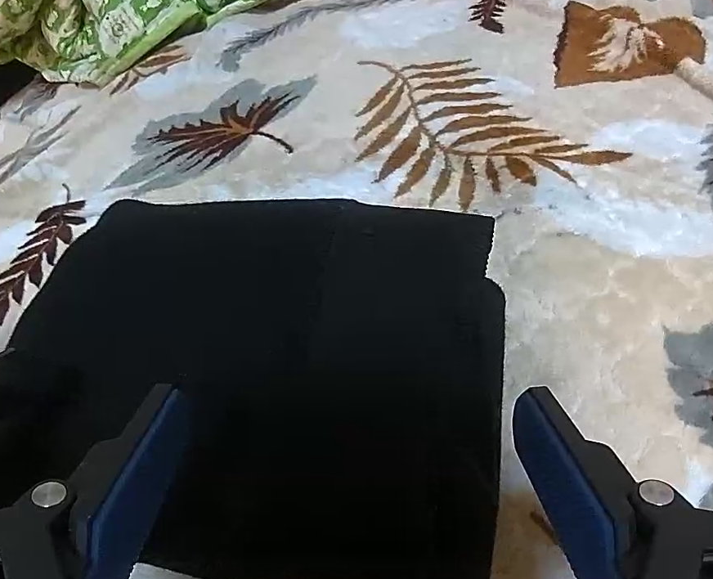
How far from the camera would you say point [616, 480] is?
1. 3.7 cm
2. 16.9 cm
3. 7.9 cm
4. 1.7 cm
3. 7.9 cm
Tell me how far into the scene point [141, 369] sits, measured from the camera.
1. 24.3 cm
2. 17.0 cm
2. 17.0 cm
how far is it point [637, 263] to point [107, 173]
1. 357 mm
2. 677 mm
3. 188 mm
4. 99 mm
1. 357 mm
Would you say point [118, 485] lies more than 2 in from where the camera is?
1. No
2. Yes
2. Yes
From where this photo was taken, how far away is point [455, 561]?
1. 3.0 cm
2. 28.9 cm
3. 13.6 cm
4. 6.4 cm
3. 13.6 cm
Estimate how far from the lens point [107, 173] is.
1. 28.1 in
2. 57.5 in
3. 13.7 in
3. 13.7 in
